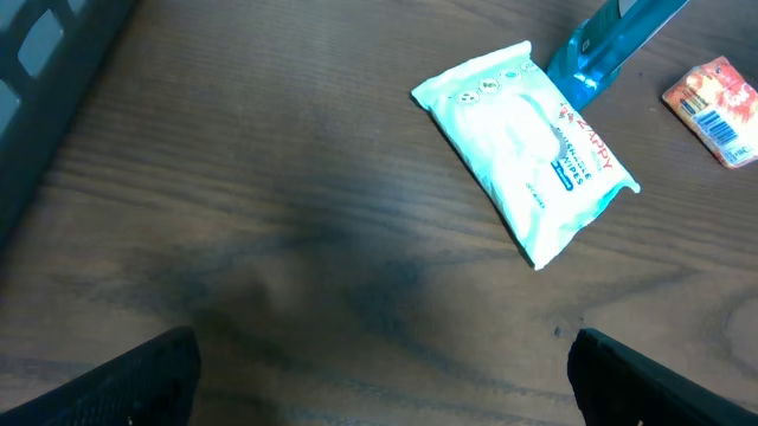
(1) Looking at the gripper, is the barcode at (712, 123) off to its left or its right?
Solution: right
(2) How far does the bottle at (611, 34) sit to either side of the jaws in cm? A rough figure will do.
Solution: 14 cm right
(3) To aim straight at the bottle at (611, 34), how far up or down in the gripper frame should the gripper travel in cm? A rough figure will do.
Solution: 7 cm up
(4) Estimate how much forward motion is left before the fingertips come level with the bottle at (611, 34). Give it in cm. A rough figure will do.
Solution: 18 cm
